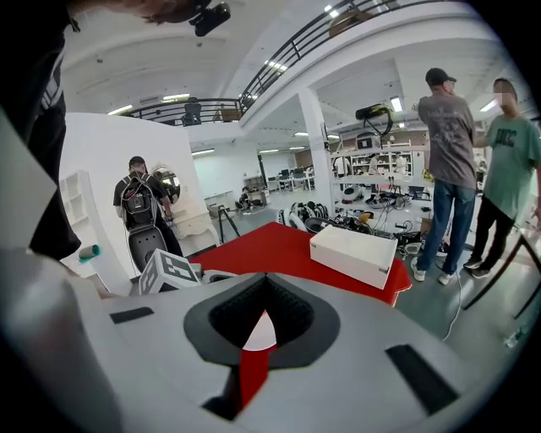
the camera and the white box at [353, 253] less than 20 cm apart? No.
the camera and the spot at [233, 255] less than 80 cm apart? Yes.
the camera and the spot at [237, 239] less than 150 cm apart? Yes.
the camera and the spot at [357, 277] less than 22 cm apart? No.
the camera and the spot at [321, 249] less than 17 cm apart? No.
